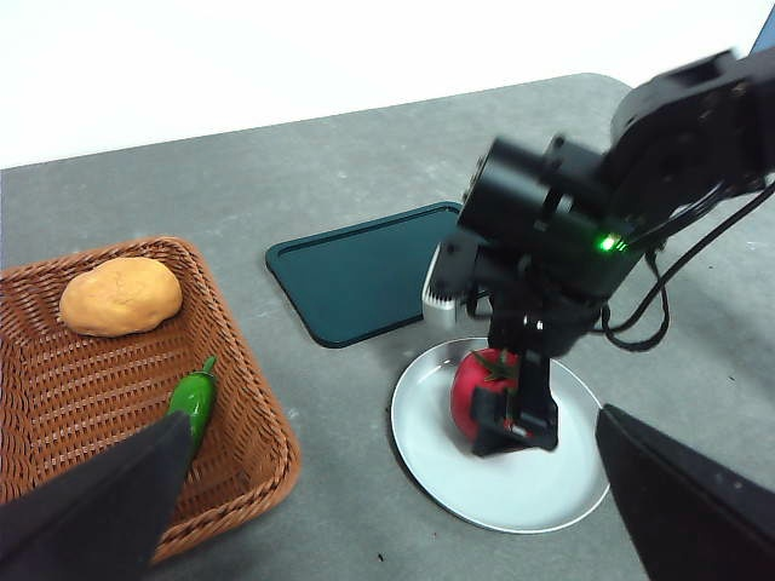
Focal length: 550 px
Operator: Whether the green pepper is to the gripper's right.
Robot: No.
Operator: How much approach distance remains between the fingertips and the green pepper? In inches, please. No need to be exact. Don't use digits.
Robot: Ten inches.
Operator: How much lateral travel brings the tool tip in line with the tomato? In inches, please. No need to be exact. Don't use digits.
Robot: Right by three inches.
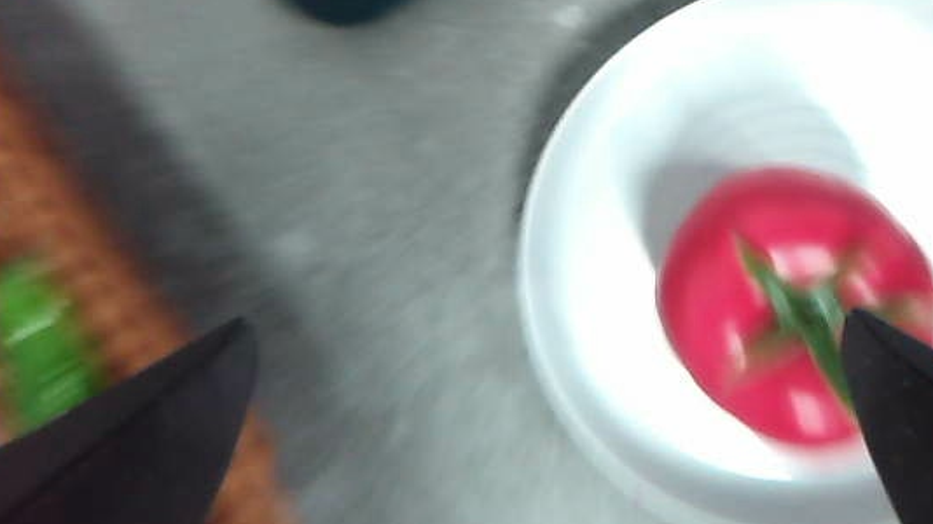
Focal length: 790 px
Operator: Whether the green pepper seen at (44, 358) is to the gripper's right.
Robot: No.
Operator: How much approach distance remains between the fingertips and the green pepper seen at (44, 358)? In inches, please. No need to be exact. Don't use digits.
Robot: Four inches.
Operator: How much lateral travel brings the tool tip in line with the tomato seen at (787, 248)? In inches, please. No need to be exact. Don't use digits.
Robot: Right by two inches.
